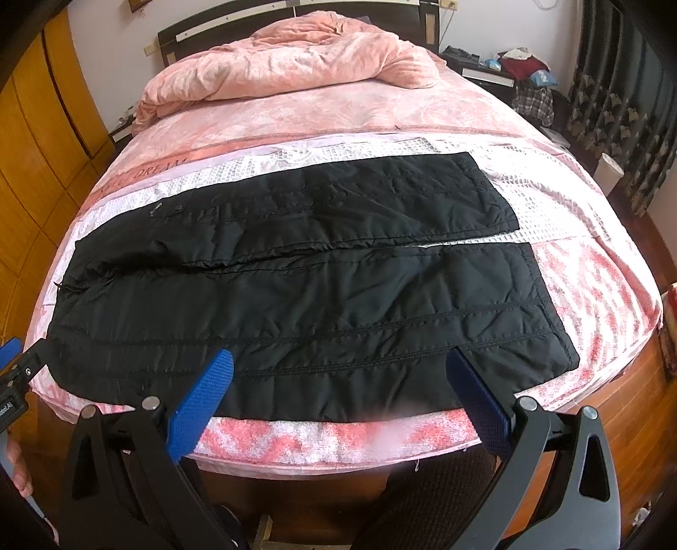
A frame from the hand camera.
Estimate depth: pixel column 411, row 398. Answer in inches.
8.1

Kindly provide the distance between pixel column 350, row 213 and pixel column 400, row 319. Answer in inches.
6.2

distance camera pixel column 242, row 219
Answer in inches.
13.6

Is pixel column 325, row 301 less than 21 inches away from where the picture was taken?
yes

